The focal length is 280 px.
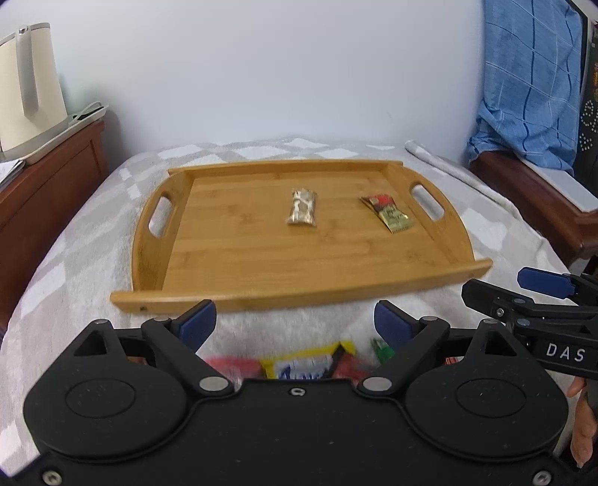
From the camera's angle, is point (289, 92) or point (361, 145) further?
point (361, 145)

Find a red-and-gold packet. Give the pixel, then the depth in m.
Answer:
(388, 213), 0.331 m

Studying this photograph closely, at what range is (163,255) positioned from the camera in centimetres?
26.4

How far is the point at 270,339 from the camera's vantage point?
0.714 feet

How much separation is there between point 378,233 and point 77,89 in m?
0.776

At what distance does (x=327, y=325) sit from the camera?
0.228 m

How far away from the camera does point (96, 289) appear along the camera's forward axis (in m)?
0.245

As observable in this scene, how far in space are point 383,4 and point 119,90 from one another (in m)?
0.648

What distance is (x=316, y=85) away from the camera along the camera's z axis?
56.8 centimetres

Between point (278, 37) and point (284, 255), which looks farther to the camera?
point (278, 37)

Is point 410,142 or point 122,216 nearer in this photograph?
point 122,216

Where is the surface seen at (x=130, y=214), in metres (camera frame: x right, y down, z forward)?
(-0.230, -0.029, 0.337)

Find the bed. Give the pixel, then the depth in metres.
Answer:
[74,239], 0.319 metres

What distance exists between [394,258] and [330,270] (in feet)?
0.241

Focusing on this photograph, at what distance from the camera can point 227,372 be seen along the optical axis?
18.0 centimetres

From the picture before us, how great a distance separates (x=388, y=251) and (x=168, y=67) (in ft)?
1.957

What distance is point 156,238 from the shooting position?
0.883 feet

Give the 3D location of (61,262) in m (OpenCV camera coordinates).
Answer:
(-0.325, 0.037, 0.282)

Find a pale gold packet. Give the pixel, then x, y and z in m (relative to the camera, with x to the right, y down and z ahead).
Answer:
[302,207], at (0.007, -0.032, 0.324)

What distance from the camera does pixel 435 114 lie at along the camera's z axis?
0.615m
